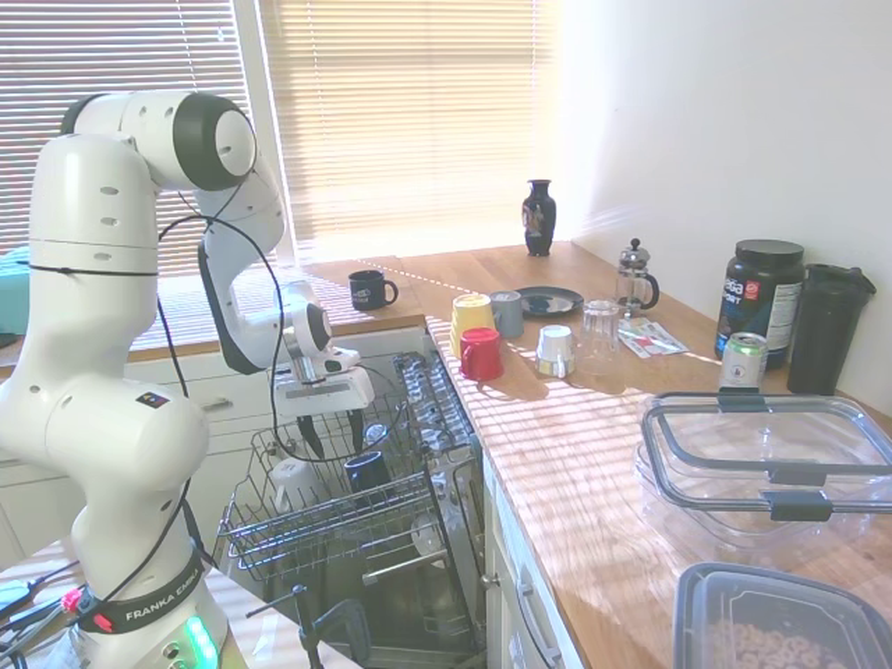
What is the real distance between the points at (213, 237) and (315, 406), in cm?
41.1
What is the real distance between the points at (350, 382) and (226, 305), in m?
0.275
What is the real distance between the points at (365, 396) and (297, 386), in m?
0.143
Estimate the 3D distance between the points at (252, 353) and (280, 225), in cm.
24.0
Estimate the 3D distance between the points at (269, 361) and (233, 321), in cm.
9.4
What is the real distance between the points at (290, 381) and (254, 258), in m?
0.340
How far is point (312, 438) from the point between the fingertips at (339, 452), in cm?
6.0
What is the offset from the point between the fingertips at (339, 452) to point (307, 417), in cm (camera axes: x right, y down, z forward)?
-6.1, -7.3, -1.4
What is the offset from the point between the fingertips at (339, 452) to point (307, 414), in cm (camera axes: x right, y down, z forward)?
-6.1, -7.9, -1.6
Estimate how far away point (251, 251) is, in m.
0.784
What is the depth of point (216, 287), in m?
0.828
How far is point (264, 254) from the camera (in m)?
0.797
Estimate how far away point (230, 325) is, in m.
0.880
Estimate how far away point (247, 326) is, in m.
0.913
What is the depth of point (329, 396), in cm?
105.2
